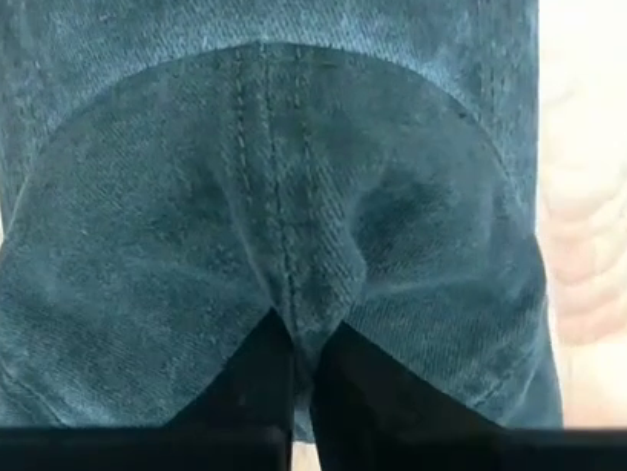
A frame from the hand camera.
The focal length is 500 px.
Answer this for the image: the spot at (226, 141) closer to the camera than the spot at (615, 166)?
Yes
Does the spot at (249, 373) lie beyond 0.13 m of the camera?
No
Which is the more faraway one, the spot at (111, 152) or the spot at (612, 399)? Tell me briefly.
I think the spot at (612, 399).
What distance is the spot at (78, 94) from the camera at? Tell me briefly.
0.111 m.
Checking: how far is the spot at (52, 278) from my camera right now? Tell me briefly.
0.109 m, roughly.
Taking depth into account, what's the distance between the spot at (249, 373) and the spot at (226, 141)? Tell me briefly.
About 0.051 m.
